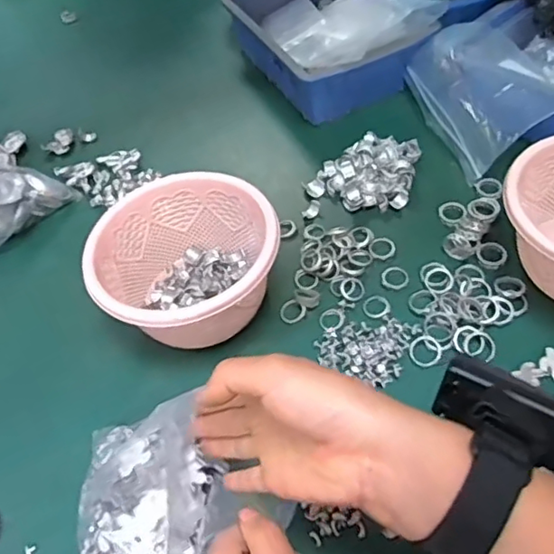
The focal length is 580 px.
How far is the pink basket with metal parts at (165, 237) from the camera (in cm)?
49.5
